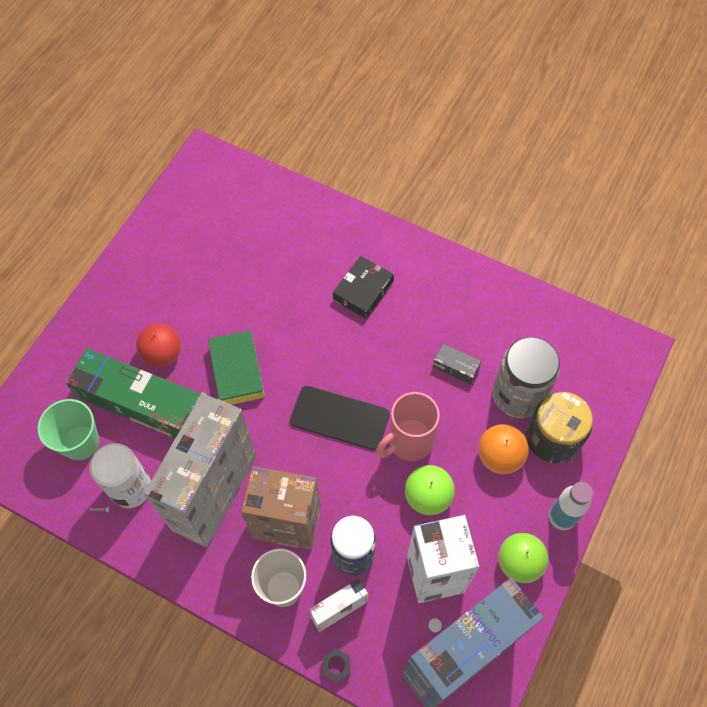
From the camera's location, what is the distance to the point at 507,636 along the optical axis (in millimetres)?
1098

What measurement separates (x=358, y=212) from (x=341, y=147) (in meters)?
0.894

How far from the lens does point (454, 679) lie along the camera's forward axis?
3.536 feet

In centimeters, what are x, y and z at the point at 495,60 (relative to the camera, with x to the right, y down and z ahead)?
(40.7, -84.2, 259.8)

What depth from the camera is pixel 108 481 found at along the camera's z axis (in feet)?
4.242

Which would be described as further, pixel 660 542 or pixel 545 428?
pixel 660 542

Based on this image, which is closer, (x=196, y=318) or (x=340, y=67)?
(x=196, y=318)

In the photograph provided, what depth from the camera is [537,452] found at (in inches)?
55.69

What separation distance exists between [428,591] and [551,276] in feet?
4.025

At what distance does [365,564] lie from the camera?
130.5 cm

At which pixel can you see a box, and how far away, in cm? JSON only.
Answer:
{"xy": [281, 507], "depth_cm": 124.2}

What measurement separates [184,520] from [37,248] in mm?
1337

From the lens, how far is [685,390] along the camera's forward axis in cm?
216.1

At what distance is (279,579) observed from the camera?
1350 mm

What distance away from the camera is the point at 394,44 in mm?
2624

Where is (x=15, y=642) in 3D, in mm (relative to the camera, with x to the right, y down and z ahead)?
(-719, 614, 1922)

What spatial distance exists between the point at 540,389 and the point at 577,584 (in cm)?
78.6
